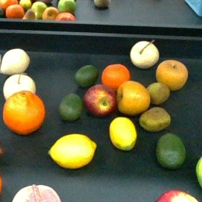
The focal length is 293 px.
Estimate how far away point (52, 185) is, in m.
0.585
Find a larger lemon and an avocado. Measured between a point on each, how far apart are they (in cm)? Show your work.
Larger lemon: pixel (73, 151), depth ≈ 59.8 cm
Avocado: pixel (170, 149), depth ≈ 61.4 cm
Gap in the image plane ≈ 20.6 cm
Depth gap = 61.4 - 59.8 = 1.6 cm
Straight-line distance = sqrt(gap in the image plane^2 + depth gap^2) = sqrt(20.6^2 + 1.6^2) = 20.7 cm
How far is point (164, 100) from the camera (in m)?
0.820
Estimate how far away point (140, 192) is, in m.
0.572
